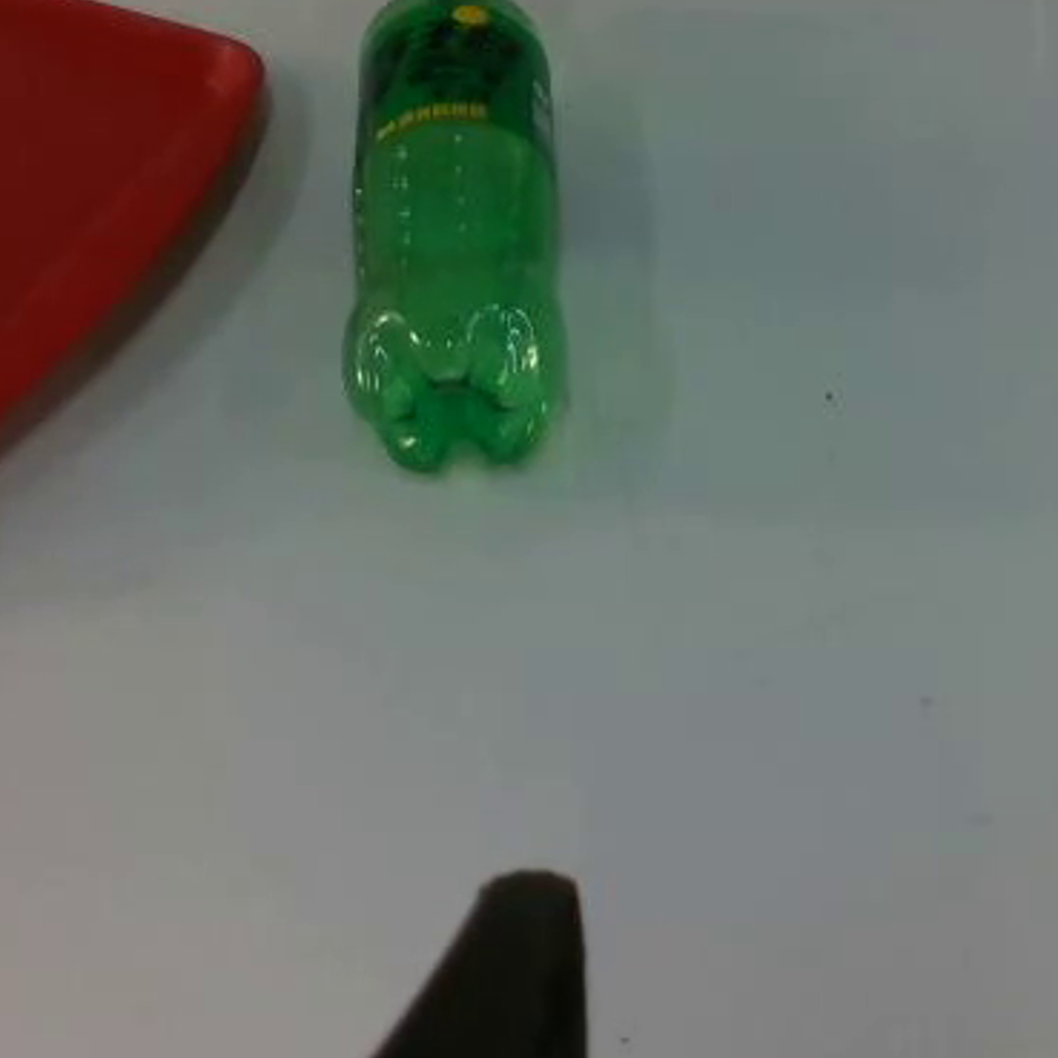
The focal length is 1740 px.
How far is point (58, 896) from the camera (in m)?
0.426
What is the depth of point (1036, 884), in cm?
42.6
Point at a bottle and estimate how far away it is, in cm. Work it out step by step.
Location: (454, 348)
Opposite edges: (354, 189), (554, 189)
Apparent size = 554 − 354 = 200 px
Actual size ≈ 6.0 cm
Depth = focal length × actual size ÷ apparent size = 1740 × 6.0 ÷ 200 = 52.2 cm
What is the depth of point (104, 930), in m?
0.420
